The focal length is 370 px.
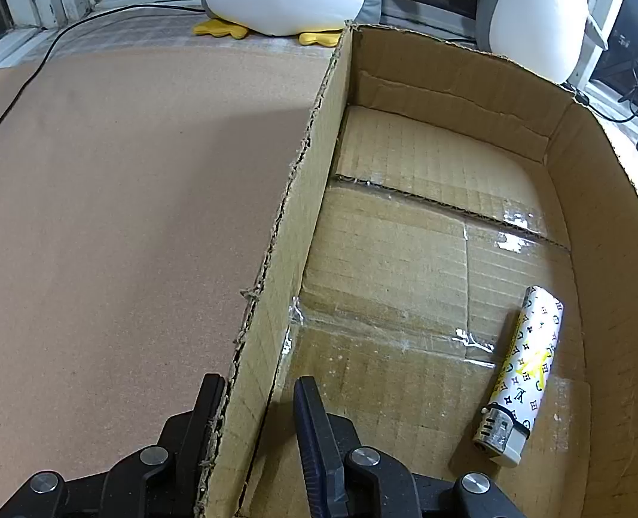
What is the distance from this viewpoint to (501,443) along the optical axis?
4.39 inches

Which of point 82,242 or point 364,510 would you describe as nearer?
point 364,510

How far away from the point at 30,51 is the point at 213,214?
0.42 m

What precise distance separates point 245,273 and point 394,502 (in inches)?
4.66

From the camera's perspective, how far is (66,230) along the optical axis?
16.3 centimetres

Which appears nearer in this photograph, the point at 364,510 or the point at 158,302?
the point at 364,510

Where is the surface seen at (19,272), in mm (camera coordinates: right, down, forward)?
(-155, 4, 145)

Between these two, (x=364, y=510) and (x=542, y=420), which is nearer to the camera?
(x=364, y=510)

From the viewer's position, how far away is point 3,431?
0.335 feet

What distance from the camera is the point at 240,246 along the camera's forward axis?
169mm

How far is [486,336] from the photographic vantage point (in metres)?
0.15

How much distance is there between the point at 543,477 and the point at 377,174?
172mm

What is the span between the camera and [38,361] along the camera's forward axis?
0.12 m

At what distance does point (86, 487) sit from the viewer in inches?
2.34

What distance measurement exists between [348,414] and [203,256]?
0.310 ft

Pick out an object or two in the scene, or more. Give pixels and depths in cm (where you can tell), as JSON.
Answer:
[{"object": "patterned white lighter", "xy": [524, 378], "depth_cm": 12.7}, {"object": "open cardboard box", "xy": [616, 251]}]

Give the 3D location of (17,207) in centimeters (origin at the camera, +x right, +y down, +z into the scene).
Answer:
(-18.2, -3.7, 16.9)

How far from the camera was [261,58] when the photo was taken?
279mm
